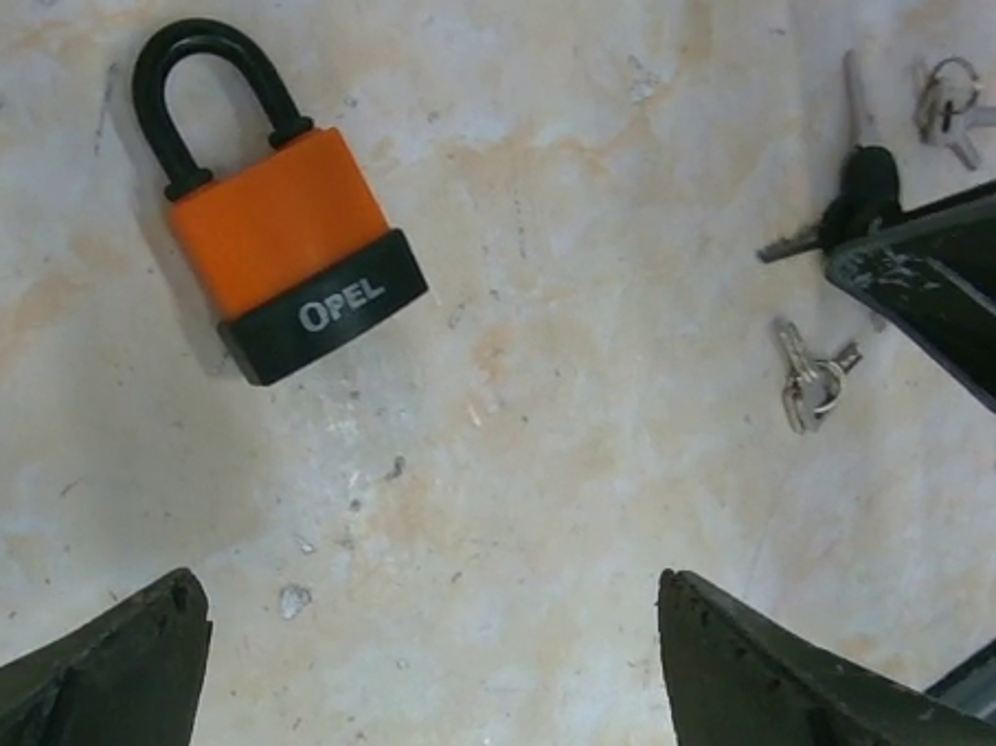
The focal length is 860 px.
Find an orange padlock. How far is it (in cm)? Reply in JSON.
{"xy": [301, 264], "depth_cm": 18.0}
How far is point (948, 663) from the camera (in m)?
0.377
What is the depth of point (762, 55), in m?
0.259
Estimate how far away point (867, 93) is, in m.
0.284
